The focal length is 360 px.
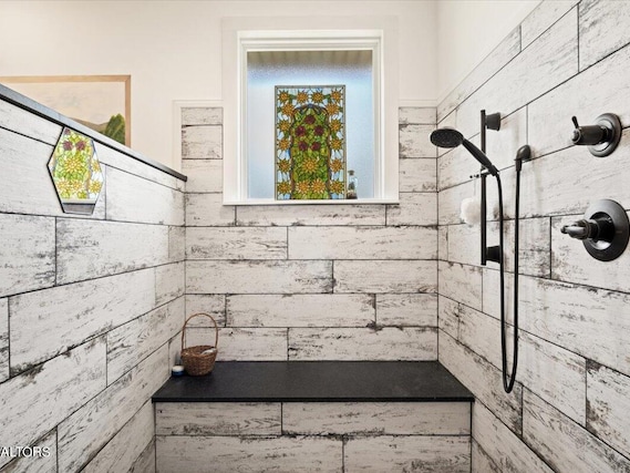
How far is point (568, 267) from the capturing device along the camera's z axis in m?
1.10

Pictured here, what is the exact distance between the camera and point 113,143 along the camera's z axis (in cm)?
131

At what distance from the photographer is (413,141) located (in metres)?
2.19

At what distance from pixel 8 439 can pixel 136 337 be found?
665 mm

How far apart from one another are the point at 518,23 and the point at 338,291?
4.93 feet

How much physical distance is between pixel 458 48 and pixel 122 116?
76.8 inches

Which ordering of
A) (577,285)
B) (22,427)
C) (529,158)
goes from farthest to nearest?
1. (529,158)
2. (577,285)
3. (22,427)

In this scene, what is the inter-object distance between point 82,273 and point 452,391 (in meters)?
1.66

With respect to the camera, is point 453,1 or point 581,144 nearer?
point 581,144

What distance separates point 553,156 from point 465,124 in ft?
2.28

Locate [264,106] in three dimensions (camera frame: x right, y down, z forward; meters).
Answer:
(-0.33, -0.84, 2.33)

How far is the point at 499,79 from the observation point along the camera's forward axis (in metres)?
1.49

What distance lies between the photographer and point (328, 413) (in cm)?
171

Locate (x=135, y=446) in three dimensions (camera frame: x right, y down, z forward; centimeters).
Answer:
(-75, 88, 149)

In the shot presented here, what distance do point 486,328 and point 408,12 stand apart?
73.1 inches

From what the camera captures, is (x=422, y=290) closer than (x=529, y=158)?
No

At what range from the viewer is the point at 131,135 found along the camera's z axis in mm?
2158

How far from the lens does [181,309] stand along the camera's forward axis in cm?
206

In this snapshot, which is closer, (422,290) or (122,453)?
(122,453)

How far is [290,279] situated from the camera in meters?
2.15

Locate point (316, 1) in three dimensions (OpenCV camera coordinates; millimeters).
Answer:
(5, -1417, 2183)

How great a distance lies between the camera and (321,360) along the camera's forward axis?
7.08 feet

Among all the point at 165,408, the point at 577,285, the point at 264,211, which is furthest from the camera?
the point at 264,211
